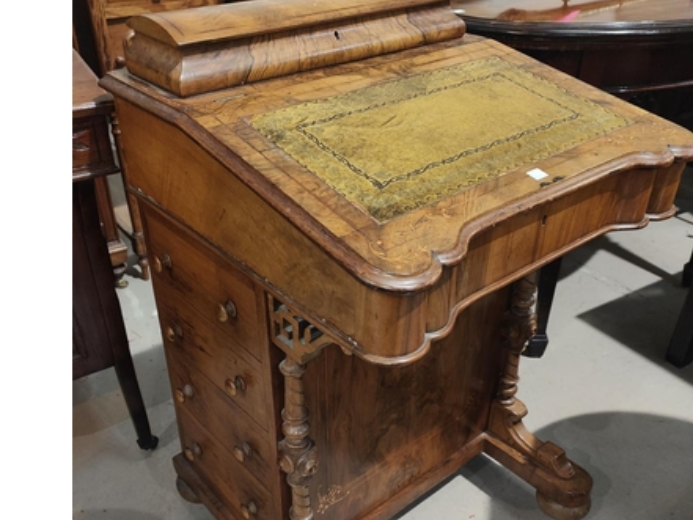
Question: Guess how far the desk lid is from the lens.
a: 1.178 metres b: 0.682 metres
Answer: a

